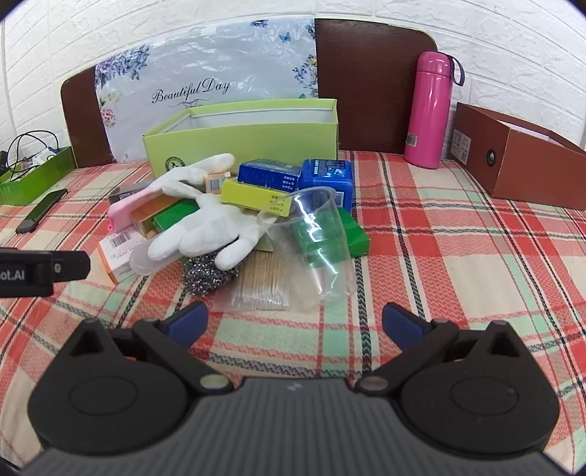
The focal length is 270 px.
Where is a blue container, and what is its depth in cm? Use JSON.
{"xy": [261, 172], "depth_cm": 24.3}
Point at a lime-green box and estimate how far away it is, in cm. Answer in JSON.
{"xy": [289, 131], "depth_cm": 31.3}
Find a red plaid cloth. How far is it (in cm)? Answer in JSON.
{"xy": [471, 258], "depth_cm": 24.6}
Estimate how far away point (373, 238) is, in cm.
28.0
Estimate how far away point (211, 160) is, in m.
0.305
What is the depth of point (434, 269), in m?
0.241
